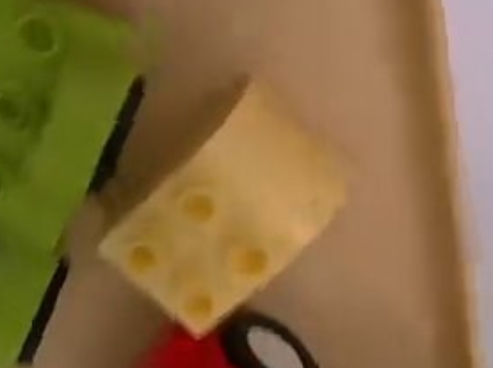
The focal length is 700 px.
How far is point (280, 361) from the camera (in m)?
0.160
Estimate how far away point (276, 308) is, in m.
0.172
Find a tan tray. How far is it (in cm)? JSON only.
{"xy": [440, 107], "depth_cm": 15.0}
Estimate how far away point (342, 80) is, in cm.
14.9
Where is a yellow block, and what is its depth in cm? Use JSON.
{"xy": [226, 210], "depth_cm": 14.2}
